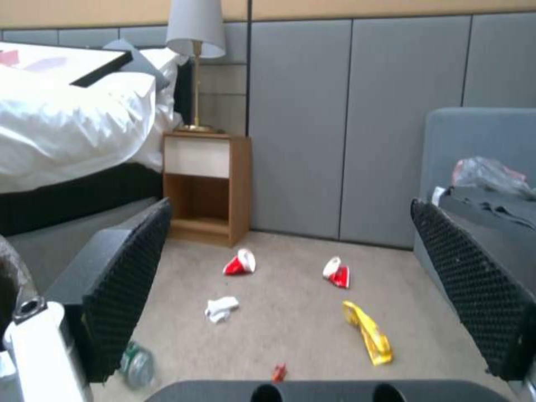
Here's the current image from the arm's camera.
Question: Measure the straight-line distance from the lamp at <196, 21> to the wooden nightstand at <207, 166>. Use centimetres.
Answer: 54 cm.

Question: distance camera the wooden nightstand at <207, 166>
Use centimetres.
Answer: 140 cm.

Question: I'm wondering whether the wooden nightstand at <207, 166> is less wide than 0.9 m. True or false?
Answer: True.

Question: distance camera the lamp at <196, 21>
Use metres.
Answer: 1.35 m.

